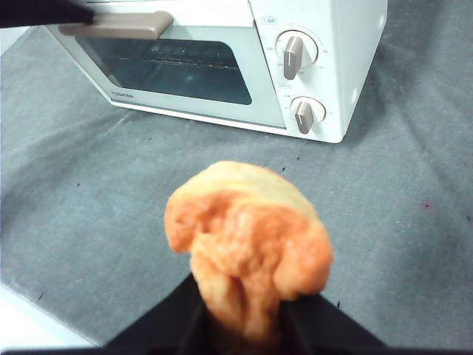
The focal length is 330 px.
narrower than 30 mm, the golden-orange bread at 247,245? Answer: Nope.
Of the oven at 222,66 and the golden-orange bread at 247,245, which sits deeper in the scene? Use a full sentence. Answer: Of the two, the oven at 222,66 and the golden-orange bread at 247,245, the farther is the oven.
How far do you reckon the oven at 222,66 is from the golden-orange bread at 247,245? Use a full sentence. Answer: From the oven at 222,66 to the golden-orange bread at 247,245 it is 29.8 cm.
